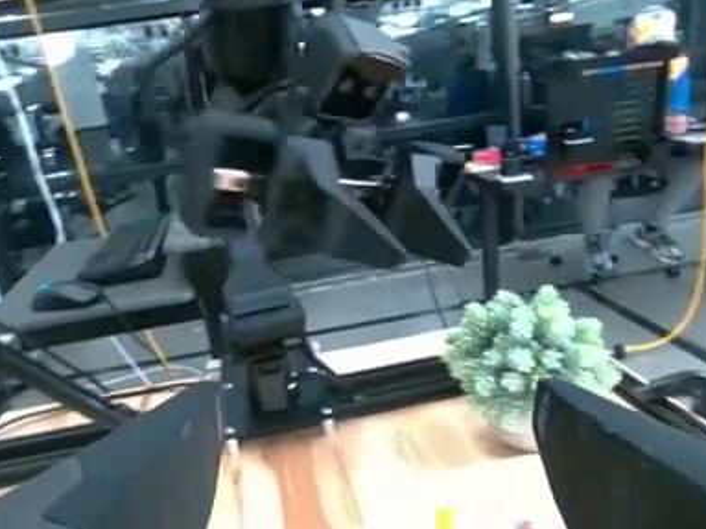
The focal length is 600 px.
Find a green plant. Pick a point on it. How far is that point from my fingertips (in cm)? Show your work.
Where the fingertips would meet: pixel (388, 400), depth: about 10.9 cm
Green plant: pixel (520, 343), depth: about 52.2 cm
Ahead = object depth - fingertip depth = 52.2 - 10.9 = 41.3 cm
Right of the fingertips: about 15.6 cm
Down from the fingertips: about 2.1 cm
Total distance = sqrt(ahead^2 + right^2 + down^2) = sqrt(41.3^2 + 15.6^2 + 2.1^2) = 44.2 cm
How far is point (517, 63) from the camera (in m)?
3.378
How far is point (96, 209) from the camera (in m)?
3.493
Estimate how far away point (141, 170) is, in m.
3.503
